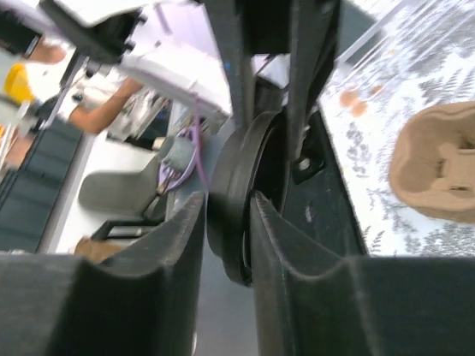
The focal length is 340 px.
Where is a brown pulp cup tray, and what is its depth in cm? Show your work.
Pixel: (448, 158)
Edge pixels: (446, 104), (446, 218)
Span in pixels = 218 − 104 = 114 px
True span ≈ 10.9 cm
Distance from the camera = focal length × true span / span in pixels = 340 × 10.9 / 114 = 32.5 cm
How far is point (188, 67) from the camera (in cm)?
48.9
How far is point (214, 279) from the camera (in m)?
0.669
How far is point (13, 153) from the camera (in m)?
2.307
